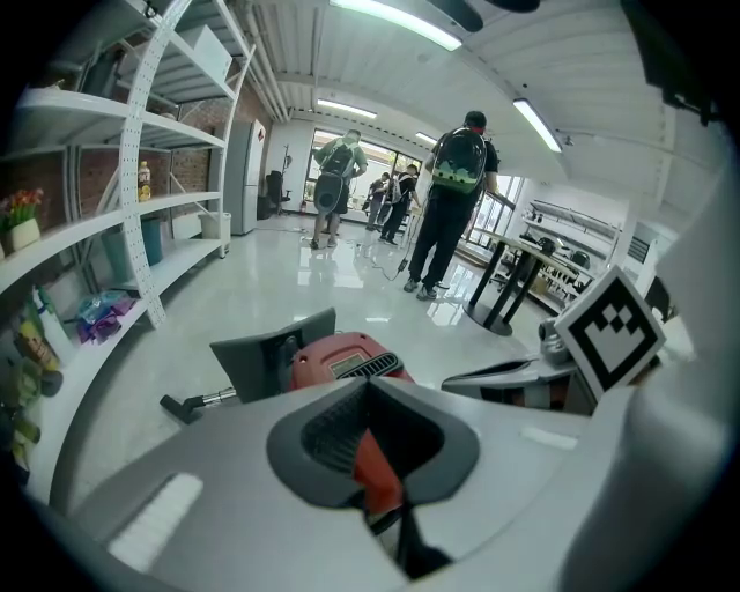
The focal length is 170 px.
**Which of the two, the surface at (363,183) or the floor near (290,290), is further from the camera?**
The surface at (363,183) sits farther back.

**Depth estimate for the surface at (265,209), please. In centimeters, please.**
Somewhere near 313.7 centimeters.

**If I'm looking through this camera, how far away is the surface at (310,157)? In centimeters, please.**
384.3 centimeters, roughly.

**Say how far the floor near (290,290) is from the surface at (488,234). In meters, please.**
Close to 1.488 meters.

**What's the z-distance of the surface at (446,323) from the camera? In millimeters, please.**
1277 millimeters from the camera.

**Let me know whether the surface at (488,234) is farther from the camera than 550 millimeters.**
Yep.

